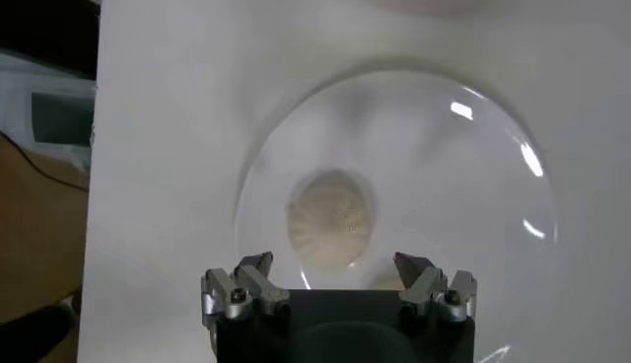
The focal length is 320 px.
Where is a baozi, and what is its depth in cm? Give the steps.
Pixel: (330, 219)
Opposite edges: (329, 173), (329, 268)
Size in pixels = 268 - 173 = 95 px
Real size ≈ 9.6 cm
Depth = focal length × real size / size in pixels = 320 × 9.6 / 95 = 32.3 cm
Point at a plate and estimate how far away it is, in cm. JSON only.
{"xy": [444, 148], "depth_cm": 32.4}
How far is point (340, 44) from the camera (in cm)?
32.1
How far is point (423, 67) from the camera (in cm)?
32.5
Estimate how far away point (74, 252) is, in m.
0.932
